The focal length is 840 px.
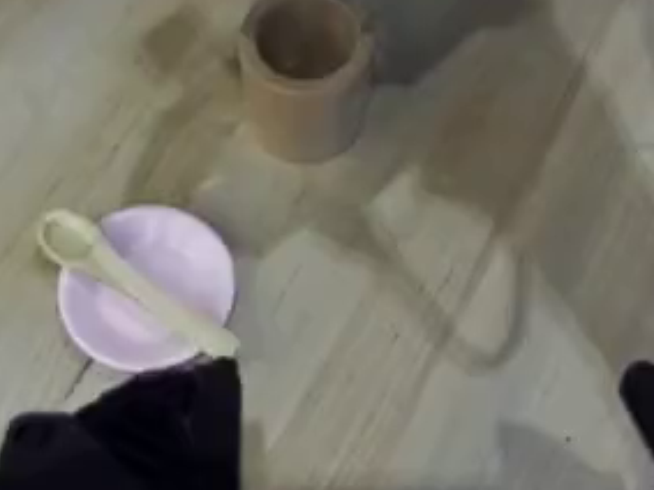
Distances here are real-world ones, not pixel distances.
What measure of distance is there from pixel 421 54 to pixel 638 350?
17.6cm

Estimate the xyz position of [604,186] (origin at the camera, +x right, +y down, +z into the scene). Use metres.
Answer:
(0.127, -0.026, 0.409)

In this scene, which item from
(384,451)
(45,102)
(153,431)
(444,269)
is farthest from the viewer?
(45,102)

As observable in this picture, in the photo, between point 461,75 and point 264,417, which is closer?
point 264,417

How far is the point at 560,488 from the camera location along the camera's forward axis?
0.350 m

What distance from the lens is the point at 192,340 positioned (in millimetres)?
355

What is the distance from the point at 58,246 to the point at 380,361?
15.4 centimetres

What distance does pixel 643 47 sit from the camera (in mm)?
441

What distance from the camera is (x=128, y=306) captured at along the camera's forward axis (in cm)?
37.2

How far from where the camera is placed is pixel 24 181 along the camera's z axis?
40.0 centimetres

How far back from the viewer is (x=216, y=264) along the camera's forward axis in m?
0.376

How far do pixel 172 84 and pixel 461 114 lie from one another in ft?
0.469

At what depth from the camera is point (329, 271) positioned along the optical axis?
38.7 centimetres

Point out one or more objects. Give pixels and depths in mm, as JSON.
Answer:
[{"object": "pink plate", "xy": [176, 250], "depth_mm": 381}]

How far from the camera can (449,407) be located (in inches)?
14.28

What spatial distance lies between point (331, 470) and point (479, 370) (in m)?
0.078

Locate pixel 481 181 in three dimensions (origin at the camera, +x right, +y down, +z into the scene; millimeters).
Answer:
(72, -29, 408)
